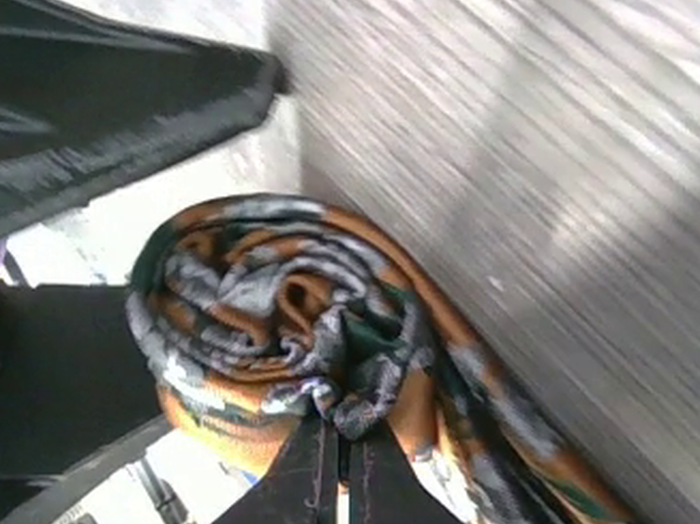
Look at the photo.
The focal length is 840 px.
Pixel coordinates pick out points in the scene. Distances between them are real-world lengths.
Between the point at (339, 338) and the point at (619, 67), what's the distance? Approximately 68 millimetres.
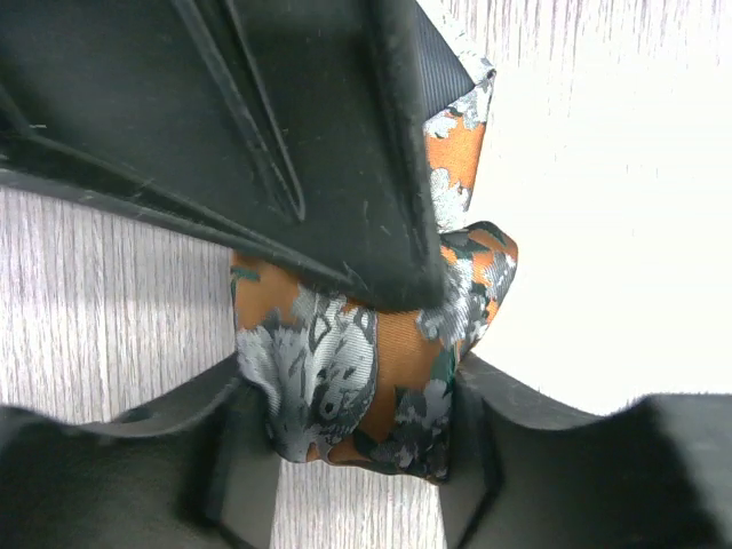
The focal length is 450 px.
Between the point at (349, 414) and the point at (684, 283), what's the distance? Approximately 135 millimetres.
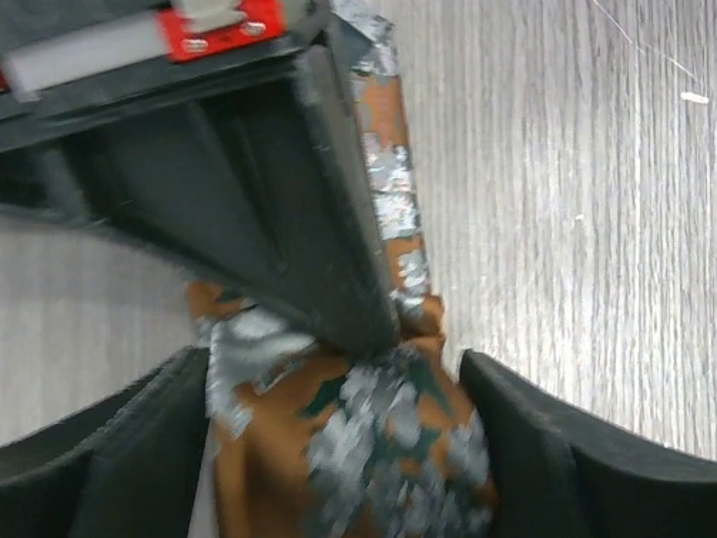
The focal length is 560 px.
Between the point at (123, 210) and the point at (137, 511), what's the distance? Approximately 61 millimetres.
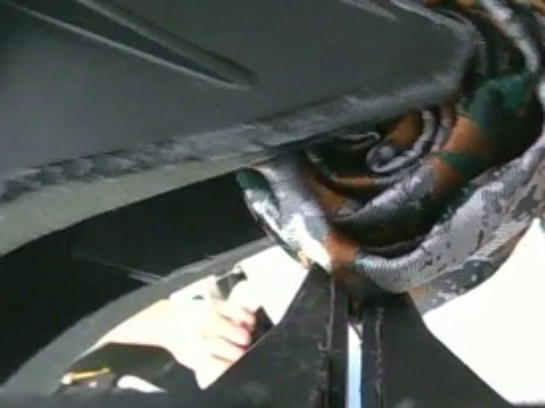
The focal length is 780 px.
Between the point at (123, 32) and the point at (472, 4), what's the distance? Approximately 55 millimetres.
